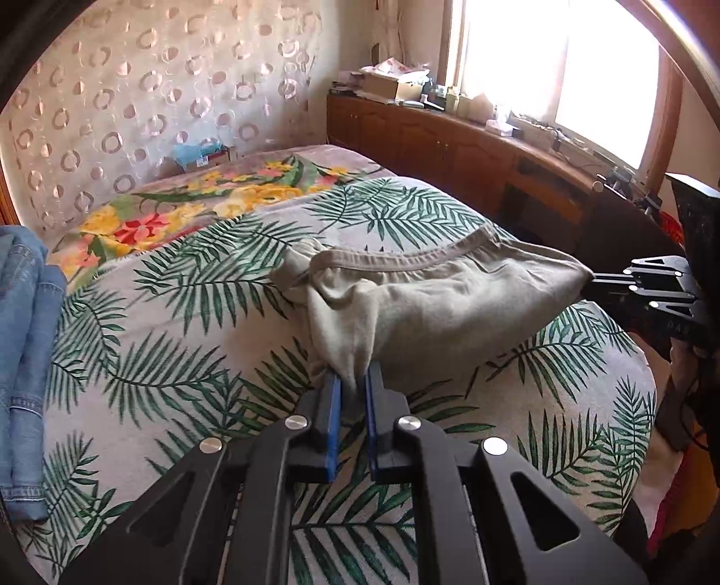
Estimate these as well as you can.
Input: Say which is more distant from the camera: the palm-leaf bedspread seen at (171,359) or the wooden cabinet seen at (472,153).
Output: Of the palm-leaf bedspread seen at (171,359) and the wooden cabinet seen at (472,153), the camera is farther from the wooden cabinet.
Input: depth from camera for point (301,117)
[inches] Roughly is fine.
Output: The distance from the camera to point (301,117) is 65in.
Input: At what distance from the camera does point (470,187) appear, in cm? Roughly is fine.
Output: From where the picture was taken, point (470,187) is about 122cm away.
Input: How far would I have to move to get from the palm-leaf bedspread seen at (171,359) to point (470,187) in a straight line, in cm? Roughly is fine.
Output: The segment joining the palm-leaf bedspread seen at (171,359) and point (470,187) has a length of 141cm.
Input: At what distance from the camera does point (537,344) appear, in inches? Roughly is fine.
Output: The distance from the camera to point (537,344) is 8in.
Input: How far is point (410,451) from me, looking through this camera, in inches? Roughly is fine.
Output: Point (410,451) lies at roughly 3in from the camera.
